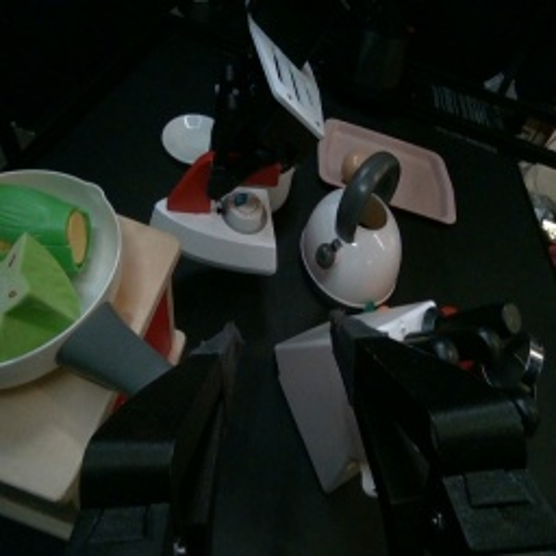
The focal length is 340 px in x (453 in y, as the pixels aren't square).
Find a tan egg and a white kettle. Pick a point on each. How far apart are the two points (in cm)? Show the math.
Tan egg: at (355, 157), depth ~ 51.4 cm
White kettle: at (350, 242), depth ~ 35.9 cm
Difference across the image ~ 11.6 cm
Depth difference = 51.4 - 35.9 = 15.5 cm
Straight-line distance = sqrt(difference across the image**2 + depth difference**2) = sqrt(11.6**2 + 15.5**2) = 19.4 cm
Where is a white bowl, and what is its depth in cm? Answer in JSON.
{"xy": [96, 272], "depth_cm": 23.3}
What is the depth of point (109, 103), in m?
0.539
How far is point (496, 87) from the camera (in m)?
0.813
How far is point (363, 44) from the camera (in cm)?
61.6
